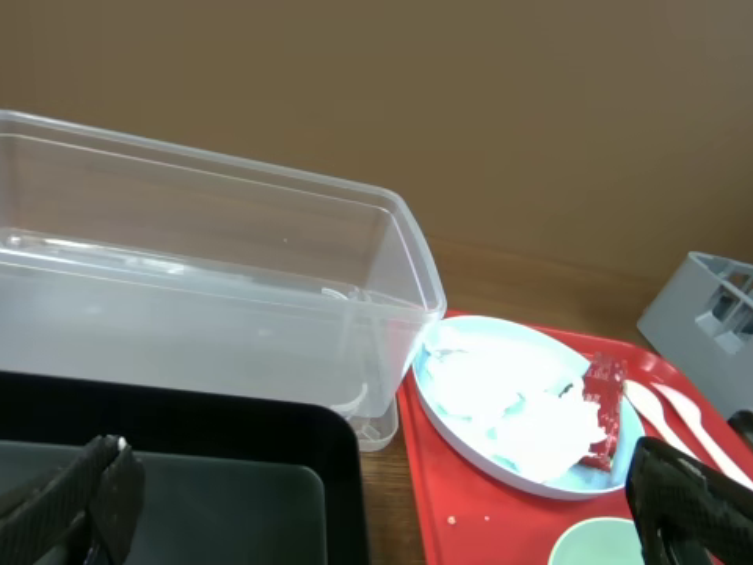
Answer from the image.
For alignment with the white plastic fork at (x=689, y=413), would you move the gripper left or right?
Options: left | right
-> right
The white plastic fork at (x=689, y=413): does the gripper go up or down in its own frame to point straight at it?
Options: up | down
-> down
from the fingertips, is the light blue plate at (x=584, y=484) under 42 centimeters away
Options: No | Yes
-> Yes
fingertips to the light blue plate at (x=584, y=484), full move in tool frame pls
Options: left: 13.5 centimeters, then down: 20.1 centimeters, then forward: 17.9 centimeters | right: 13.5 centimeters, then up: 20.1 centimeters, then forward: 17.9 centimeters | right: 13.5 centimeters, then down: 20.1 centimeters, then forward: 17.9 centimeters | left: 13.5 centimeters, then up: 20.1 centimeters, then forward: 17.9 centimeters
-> right: 13.5 centimeters, then down: 20.1 centimeters, then forward: 17.9 centimeters
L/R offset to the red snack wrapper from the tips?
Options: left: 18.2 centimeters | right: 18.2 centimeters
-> right: 18.2 centimeters
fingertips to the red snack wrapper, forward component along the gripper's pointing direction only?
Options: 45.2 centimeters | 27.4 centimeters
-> 27.4 centimeters
